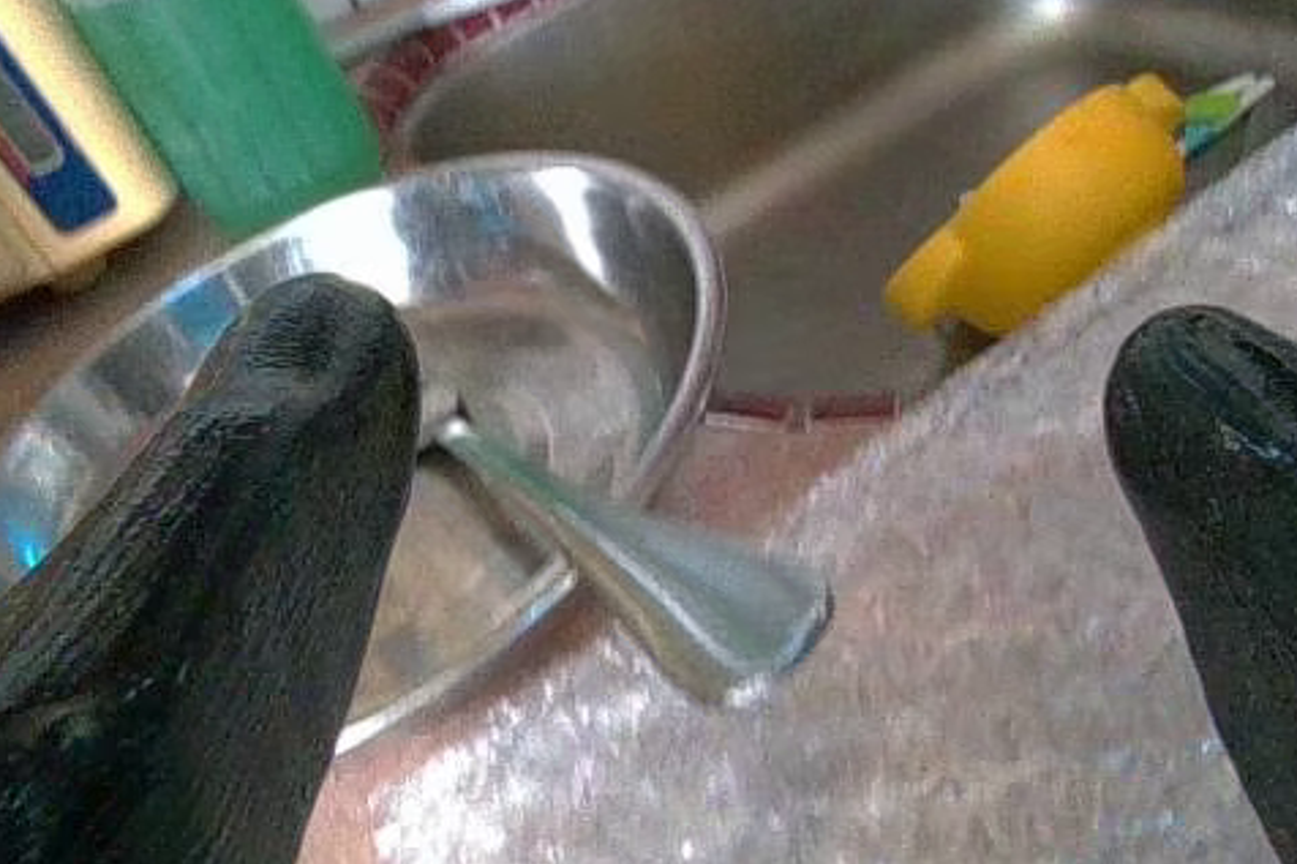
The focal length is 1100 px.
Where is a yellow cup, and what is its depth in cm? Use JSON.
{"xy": [1099, 178], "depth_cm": 39.1}
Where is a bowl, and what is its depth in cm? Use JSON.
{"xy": [554, 287], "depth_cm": 25.5}
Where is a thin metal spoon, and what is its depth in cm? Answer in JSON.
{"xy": [723, 614], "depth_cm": 12.5}
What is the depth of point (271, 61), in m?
0.320
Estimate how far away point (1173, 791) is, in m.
0.126
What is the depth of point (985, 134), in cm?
54.7
